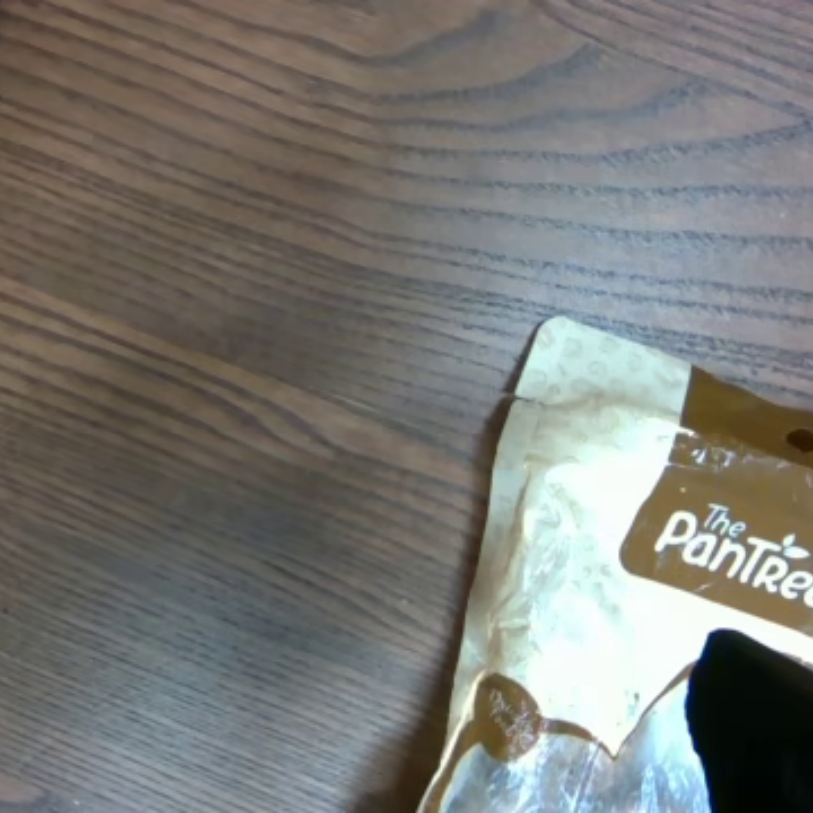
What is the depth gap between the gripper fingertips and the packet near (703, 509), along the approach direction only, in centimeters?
9.7 cm or so.
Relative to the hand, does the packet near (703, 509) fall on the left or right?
For the packet near (703, 509), it's right.
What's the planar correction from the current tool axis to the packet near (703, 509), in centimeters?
Move 10.8 cm right and 4.0 cm down.
